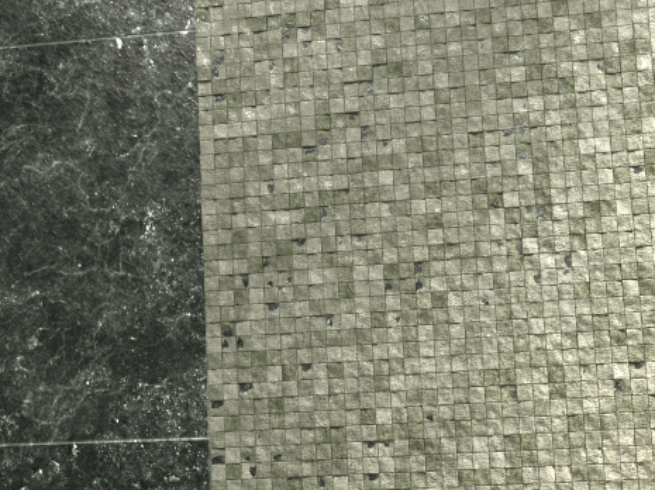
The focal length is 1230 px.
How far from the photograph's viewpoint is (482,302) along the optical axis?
5.19 feet

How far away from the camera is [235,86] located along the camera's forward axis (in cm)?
168

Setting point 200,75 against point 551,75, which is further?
point 200,75

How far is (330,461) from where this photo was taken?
1623 millimetres

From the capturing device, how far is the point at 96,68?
174 cm

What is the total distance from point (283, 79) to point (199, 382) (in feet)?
1.37

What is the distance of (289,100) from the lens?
1662mm

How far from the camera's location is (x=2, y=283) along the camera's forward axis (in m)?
1.76

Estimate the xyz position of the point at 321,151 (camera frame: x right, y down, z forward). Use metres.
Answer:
(-0.01, -0.13, 1.64)

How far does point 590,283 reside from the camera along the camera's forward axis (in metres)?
1.54

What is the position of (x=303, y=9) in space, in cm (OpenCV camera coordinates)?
(-3, -32, 166)

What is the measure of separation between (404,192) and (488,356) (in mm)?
238

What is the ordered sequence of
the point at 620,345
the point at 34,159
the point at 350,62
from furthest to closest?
the point at 34,159 → the point at 350,62 → the point at 620,345

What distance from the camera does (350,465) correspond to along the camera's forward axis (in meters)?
1.62

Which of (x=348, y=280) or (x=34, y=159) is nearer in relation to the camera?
(x=348, y=280)

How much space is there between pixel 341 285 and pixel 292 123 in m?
0.23

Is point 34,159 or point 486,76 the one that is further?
point 34,159

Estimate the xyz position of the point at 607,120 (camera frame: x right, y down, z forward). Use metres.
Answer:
(0.36, -0.16, 1.55)

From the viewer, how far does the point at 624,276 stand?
1.53m

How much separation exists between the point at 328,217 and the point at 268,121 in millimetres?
156

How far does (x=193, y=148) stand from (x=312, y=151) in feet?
0.55

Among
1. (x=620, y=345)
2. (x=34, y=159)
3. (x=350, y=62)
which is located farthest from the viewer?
(x=34, y=159)

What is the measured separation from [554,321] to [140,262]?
1.86ft
